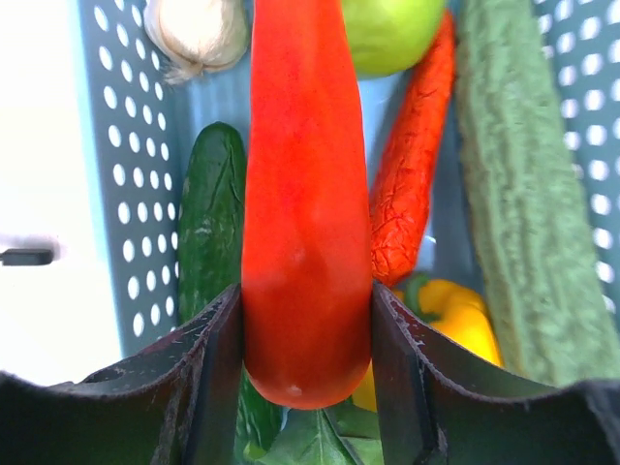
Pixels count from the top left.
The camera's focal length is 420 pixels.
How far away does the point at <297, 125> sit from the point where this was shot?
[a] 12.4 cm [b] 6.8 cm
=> [a]
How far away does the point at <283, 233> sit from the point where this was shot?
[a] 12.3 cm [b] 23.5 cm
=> [a]
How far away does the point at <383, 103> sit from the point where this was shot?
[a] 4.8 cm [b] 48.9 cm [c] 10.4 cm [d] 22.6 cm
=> [d]
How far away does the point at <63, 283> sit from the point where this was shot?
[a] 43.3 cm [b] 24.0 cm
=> [b]
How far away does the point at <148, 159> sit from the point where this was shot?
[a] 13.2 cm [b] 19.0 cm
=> [b]
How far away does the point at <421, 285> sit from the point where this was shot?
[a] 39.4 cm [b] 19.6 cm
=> [b]
